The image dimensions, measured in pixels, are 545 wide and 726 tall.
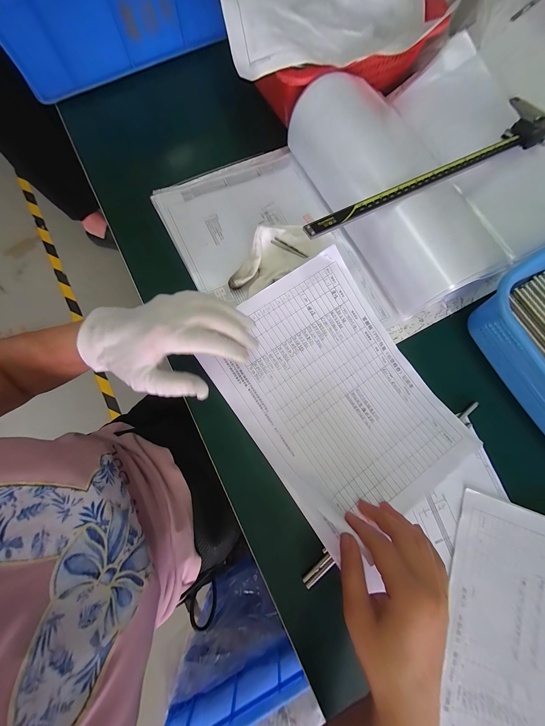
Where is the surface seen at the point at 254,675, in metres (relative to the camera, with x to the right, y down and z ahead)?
(-0.036, 0.606, 0.467)

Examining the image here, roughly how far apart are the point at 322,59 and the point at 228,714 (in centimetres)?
98.7

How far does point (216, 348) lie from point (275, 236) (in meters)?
0.197

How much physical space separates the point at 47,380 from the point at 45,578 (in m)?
0.204

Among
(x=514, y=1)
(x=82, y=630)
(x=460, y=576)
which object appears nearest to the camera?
(x=82, y=630)

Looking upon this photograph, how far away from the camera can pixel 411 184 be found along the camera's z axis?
262mm

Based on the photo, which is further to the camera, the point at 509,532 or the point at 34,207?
the point at 34,207

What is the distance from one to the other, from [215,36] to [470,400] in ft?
2.223

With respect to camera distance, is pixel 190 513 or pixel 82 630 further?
pixel 190 513

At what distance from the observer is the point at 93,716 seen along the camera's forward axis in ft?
0.486

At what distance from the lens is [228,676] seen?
0.474m

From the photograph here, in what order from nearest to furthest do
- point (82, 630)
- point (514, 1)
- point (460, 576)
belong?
point (82, 630) → point (460, 576) → point (514, 1)

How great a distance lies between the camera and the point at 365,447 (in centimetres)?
28.3

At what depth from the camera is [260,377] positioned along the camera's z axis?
286mm

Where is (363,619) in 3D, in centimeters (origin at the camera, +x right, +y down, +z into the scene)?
(7.0, 19.6, 18.4)

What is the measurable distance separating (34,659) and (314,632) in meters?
0.272

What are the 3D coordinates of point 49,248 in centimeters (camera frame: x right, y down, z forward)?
(-101.3, -51.8, 109.3)

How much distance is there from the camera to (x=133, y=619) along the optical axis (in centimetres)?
19.0

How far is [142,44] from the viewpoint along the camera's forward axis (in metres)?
0.365

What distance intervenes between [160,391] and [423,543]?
27.4cm

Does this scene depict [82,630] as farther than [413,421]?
No

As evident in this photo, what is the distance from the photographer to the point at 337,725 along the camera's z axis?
0.199 metres

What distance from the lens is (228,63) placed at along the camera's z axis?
40.7 centimetres
